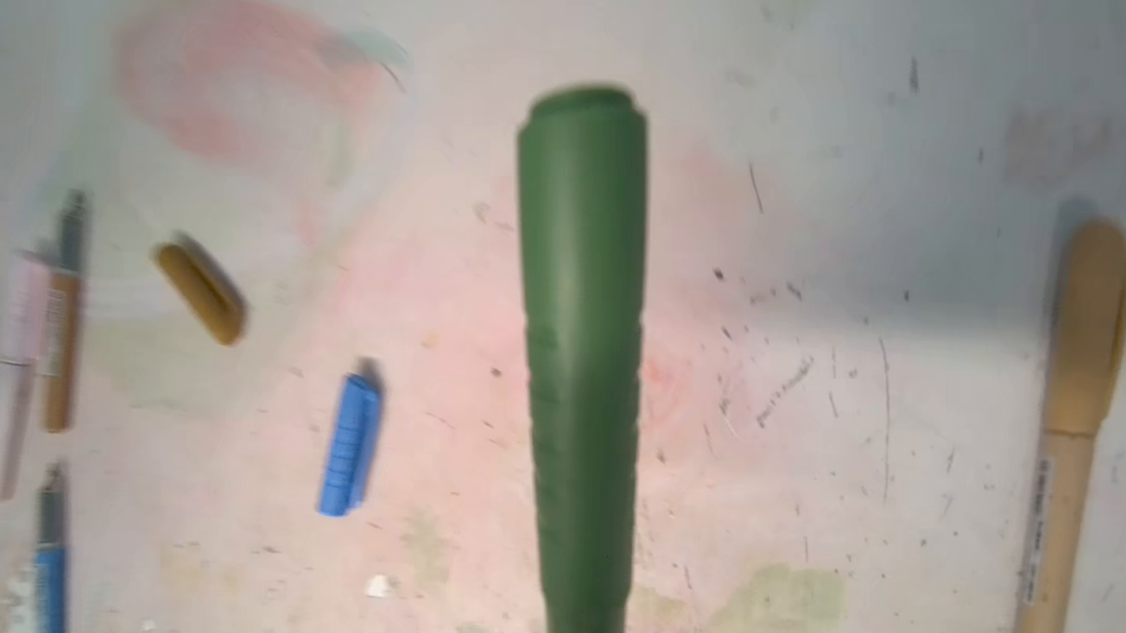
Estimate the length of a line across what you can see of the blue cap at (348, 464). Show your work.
Actual span ~ 5.7 cm
Edges: (337, 516), (366, 380)
Span in the image = sqrt((366 - 337)**2 + (516 - 380)**2) = 139 px
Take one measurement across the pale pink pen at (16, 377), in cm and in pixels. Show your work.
Actual span ~ 13.6 cm
Edges: (2, 501), (31, 252)
Span in the image = sqrt((31 - 2)**2 + (501 - 252)**2) = 251 px
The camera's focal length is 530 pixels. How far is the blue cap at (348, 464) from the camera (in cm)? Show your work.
Depth = focal length * actual span / span in the image = 530 * 5.7 / 139 = 21.7 cm
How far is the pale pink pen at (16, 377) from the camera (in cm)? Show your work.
Depth = focal length * actual span / span in the image = 530 * 13.6 / 251 = 28.7 cm
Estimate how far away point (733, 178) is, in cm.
19.5
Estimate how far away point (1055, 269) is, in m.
0.17
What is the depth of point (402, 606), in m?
0.24
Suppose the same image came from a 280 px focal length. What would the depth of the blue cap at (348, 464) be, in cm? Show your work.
Depth = focal length * actual span / span in the image = 280 * 5.7 / 139 = 11.5 cm
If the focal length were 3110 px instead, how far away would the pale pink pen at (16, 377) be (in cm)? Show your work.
Depth = focal length * actual span / span in the image = 3110 * 13.6 / 251 = 168.5 cm
